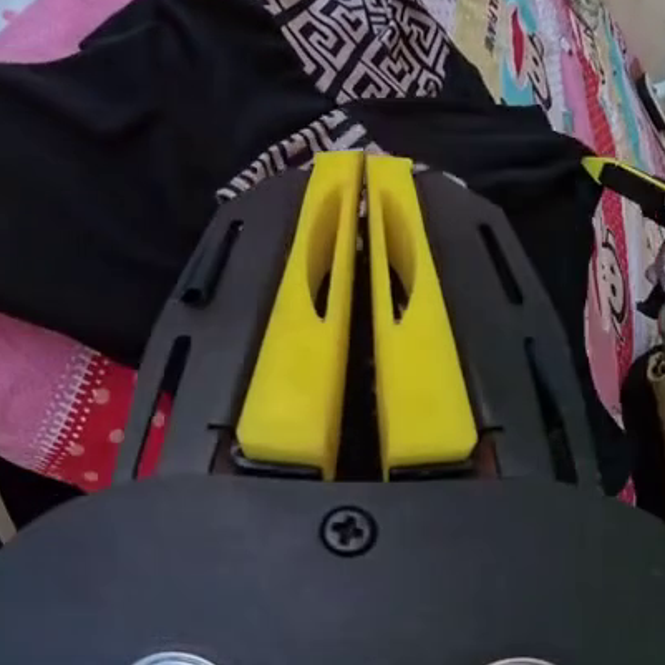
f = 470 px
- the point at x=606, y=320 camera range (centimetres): 62.3
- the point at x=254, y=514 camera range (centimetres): 6.0
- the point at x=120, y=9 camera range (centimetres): 20.1
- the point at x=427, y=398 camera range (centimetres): 7.5
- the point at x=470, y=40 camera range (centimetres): 46.5
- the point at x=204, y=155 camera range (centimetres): 21.9
